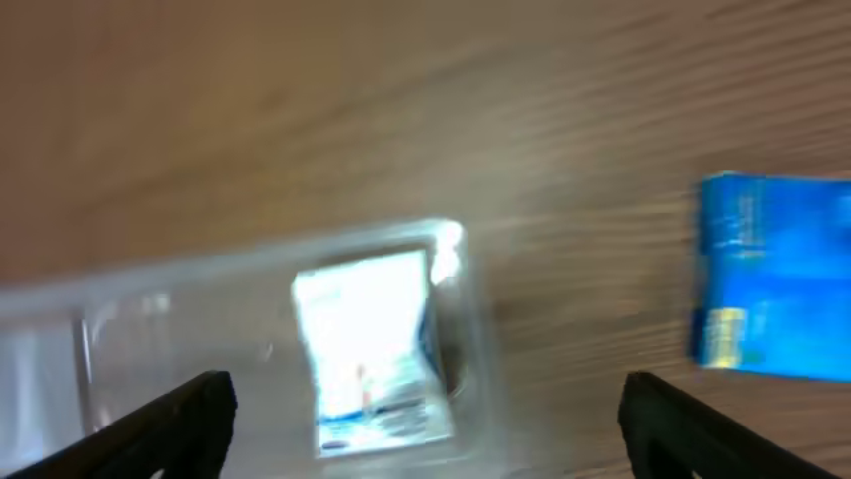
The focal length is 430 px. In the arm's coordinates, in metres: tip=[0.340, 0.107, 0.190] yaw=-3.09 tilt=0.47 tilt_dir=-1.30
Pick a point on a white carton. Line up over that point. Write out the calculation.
White carton: at (374, 347)
Where the gripper would land: (456, 299)
Offset right in the image ≈ -0.045 m
Offset up in the image ≈ -0.025 m
Image right, in the arm's axes = (cos(yaw), sin(yaw)) = (cos(-3.09), sin(-3.09)) = (-0.999, -0.052)
Image up, in the arm's axes = (-sin(yaw), cos(yaw)) = (0.052, -0.999)
Move = offset right * image right + offset up * image up = -0.045 * (-0.999, -0.052) + (-0.025) * (0.052, -0.999) = (0.044, 0.027) m
Goal = tip + move = (0.340, 0.107) + (0.044, 0.027) = (0.384, 0.134) m
Length of the move = sqrt(0.044^2 + 0.027^2) = 0.052 m
Already lined up (within 0.02 m)? 0.052 >= 0.02, so no
